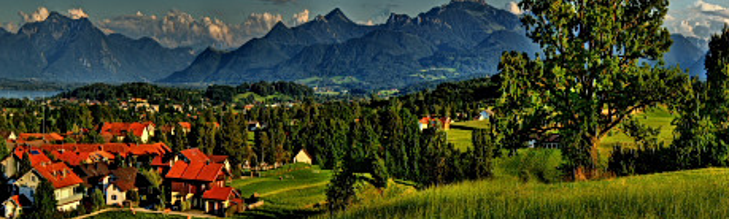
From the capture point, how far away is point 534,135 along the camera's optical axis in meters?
18.3

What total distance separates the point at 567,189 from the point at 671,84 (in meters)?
6.66

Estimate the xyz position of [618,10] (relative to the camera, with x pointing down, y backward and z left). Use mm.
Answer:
(-2575, -17762, -6538)

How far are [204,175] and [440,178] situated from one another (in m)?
25.7

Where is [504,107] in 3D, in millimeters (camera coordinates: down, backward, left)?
(-69, -17803, -3608)

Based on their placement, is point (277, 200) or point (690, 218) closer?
point (690, 218)

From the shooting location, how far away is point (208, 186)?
7080 cm

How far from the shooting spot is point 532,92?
1732 cm

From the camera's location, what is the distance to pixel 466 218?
31.0 ft

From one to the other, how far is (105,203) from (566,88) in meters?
63.1

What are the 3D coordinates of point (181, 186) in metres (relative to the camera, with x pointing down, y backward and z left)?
(8.30, -72.28, 19.80)

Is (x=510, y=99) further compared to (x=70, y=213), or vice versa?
(x=70, y=213)

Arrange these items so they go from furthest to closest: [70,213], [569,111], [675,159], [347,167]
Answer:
[347,167] → [70,213] → [675,159] → [569,111]

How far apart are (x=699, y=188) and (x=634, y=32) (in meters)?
6.82

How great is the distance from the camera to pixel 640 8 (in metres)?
17.9

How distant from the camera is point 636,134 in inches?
705

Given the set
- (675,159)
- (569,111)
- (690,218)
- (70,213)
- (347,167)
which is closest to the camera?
(690,218)

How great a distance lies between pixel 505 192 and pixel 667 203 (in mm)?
3149

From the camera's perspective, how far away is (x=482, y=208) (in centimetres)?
1013

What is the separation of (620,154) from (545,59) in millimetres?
27338

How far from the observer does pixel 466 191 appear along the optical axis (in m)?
12.7

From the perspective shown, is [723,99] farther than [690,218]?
Yes

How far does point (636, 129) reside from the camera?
1764cm
